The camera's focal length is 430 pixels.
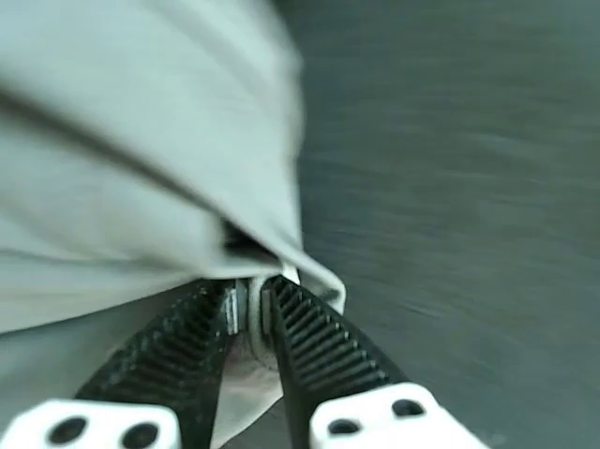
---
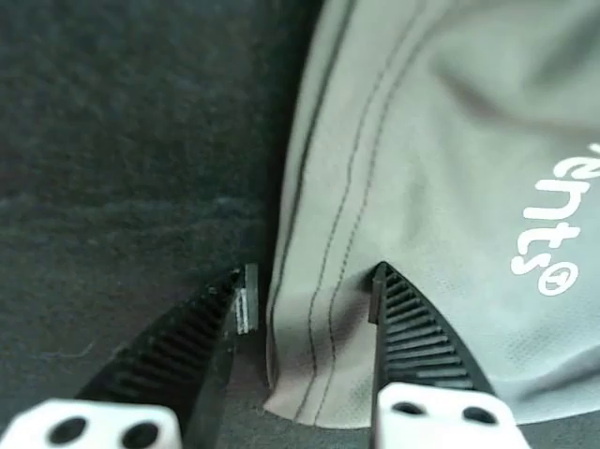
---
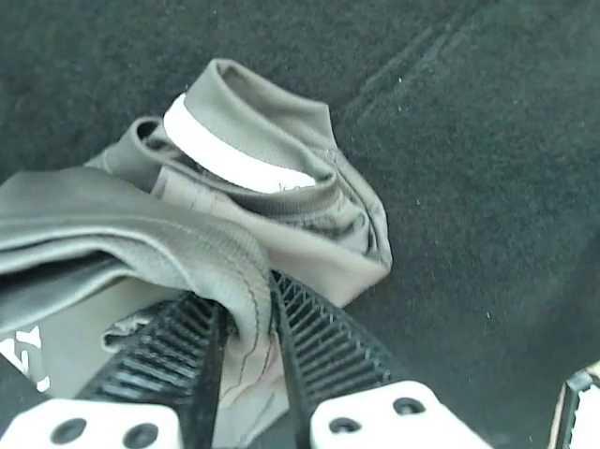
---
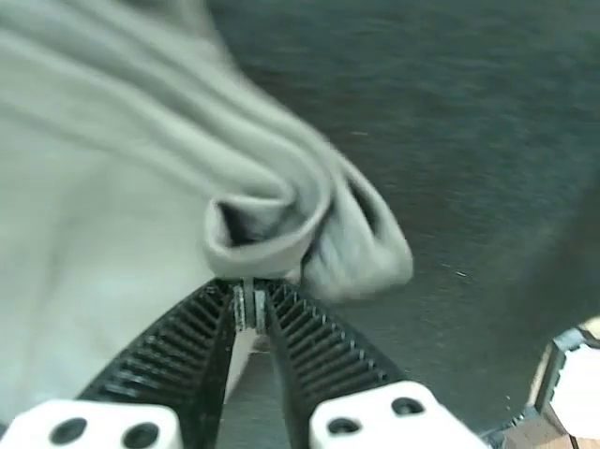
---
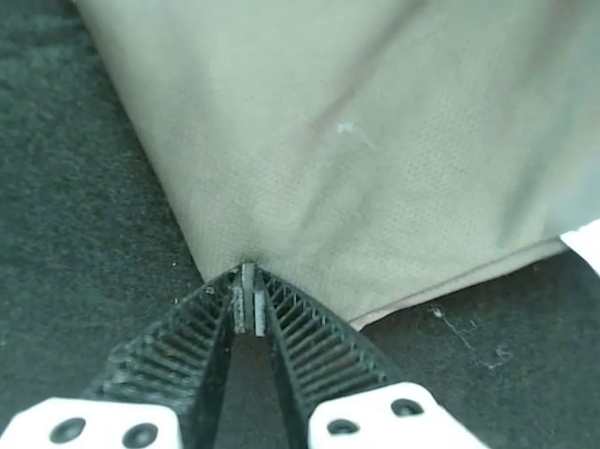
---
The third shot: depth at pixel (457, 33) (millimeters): 165
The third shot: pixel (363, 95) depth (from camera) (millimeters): 171
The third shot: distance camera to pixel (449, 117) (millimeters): 175
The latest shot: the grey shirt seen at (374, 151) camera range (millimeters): 140
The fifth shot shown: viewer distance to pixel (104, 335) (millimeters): 145
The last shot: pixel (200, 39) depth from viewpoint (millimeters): 130
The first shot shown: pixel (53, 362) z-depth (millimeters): 169
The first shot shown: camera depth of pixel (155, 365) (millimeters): 106
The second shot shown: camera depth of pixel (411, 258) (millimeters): 127
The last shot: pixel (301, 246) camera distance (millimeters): 140
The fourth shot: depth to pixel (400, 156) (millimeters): 138
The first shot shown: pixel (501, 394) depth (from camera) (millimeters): 178
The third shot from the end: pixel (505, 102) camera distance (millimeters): 176
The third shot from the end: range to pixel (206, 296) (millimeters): 116
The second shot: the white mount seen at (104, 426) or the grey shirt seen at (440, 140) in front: white mount
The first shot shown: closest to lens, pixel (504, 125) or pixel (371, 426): pixel (371, 426)
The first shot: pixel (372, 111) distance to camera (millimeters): 106
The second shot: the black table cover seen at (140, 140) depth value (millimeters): 104
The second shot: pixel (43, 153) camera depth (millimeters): 104
